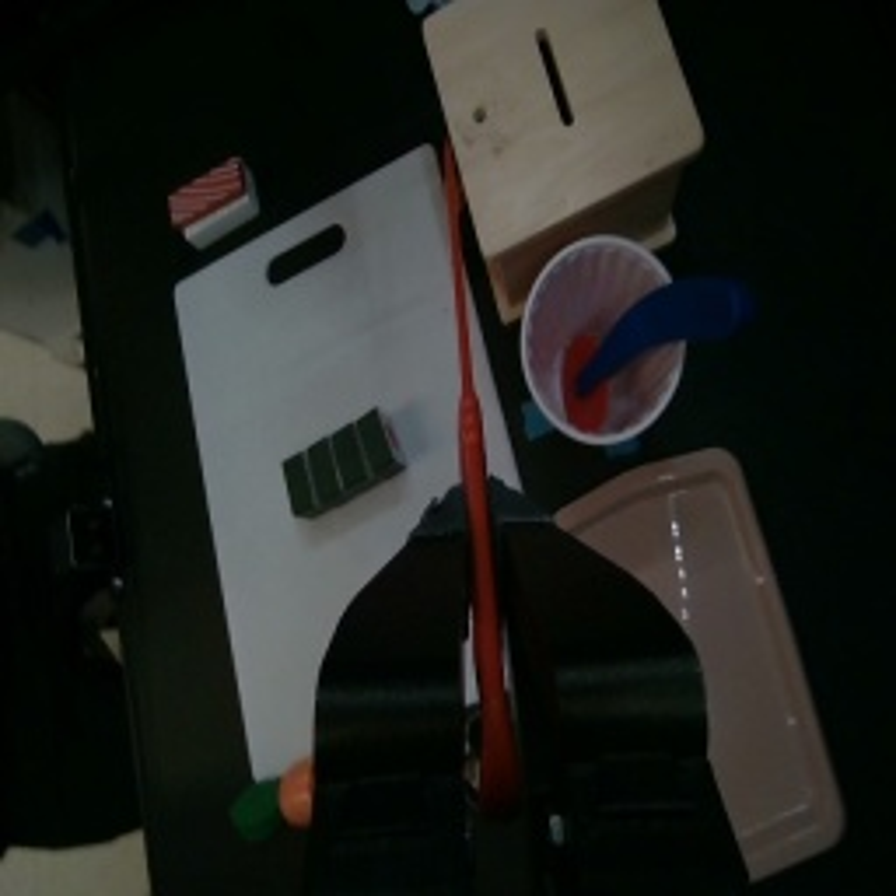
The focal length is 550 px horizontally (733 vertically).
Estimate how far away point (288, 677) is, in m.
0.471
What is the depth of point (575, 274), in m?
0.372
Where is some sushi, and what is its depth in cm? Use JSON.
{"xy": [348, 467], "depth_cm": 44.4}
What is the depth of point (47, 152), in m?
1.065
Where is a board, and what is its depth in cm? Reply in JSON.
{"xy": [316, 334], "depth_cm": 50.9}
